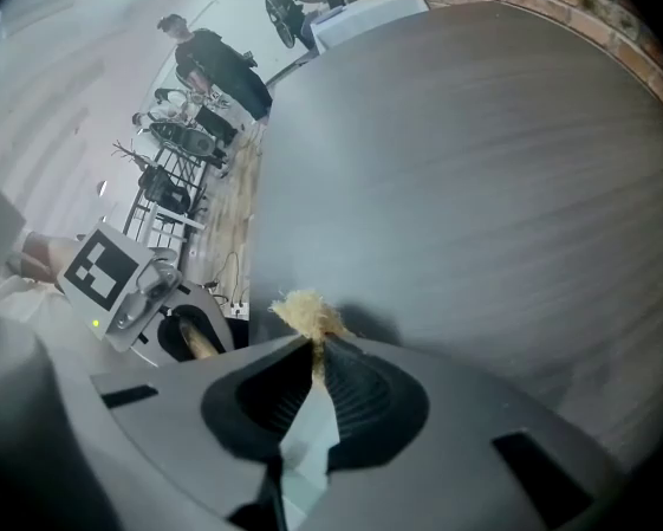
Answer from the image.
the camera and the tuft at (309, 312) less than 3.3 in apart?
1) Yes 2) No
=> 2
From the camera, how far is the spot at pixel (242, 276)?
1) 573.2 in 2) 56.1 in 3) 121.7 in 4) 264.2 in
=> 2
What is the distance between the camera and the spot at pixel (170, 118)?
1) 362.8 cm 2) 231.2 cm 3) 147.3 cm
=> 3
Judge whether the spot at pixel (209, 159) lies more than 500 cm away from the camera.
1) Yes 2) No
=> 2
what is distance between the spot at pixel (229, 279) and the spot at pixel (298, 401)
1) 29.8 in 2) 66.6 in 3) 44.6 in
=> 2
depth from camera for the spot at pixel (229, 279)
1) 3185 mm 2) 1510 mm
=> 2
